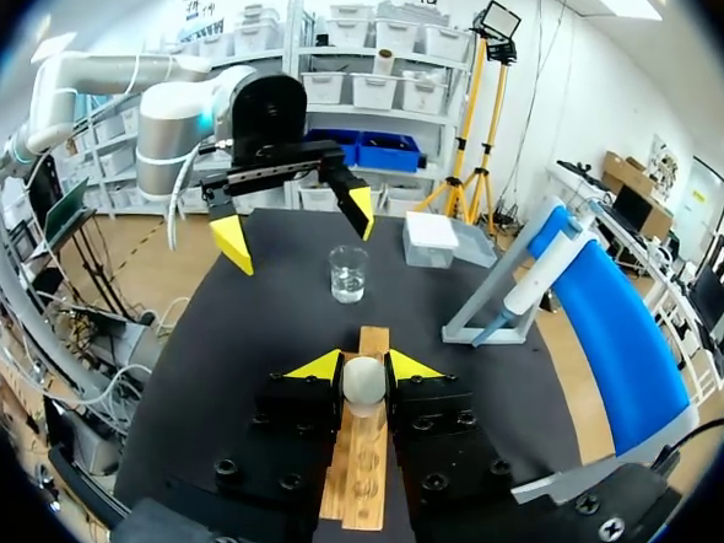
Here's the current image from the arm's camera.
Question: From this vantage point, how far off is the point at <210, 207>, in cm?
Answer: Approx. 16.0 cm.

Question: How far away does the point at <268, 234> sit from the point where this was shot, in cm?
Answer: Approx. 61.2 cm.

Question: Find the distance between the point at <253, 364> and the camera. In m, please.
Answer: Approx. 0.353 m.

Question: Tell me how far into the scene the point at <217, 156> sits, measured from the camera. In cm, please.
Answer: Approx. 169.2 cm.

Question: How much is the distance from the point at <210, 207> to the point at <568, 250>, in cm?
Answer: Approx. 30.2 cm.

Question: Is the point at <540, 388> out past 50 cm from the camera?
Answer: No.

